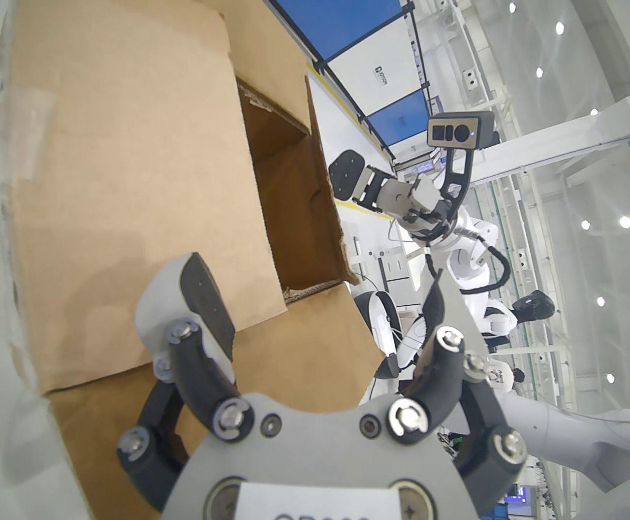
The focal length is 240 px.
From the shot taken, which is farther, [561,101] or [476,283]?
[561,101]

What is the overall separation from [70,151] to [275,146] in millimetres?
291

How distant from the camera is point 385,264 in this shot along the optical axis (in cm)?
317.9

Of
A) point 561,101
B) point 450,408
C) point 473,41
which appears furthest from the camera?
point 473,41

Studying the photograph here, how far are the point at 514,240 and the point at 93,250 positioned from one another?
7.284 metres

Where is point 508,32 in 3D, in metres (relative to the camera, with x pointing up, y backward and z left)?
(4.766, -4.275, -3.932)

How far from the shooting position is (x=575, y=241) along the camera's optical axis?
4.711m

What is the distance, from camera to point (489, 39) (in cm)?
443.5

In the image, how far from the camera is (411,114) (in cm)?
393.5

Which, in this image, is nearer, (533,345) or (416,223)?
(416,223)

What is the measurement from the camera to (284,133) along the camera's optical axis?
1.101ft

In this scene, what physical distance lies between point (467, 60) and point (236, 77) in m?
6.695

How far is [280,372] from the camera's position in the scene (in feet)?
0.603

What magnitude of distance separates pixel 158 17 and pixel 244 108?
121 millimetres

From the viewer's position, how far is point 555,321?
486.0 cm

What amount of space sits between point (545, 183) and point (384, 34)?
17.654 ft

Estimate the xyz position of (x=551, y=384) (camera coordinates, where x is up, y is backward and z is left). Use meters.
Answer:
(-2.769, -4.787, -5.173)

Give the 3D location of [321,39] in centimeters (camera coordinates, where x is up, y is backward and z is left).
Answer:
(239.2, -241.7, -1.5)

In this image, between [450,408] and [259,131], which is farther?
[259,131]

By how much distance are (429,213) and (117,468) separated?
0.321 m

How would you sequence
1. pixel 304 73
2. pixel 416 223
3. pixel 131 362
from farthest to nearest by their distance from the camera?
pixel 304 73 → pixel 416 223 → pixel 131 362

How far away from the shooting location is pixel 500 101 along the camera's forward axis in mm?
4777

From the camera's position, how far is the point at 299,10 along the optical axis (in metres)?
2.055
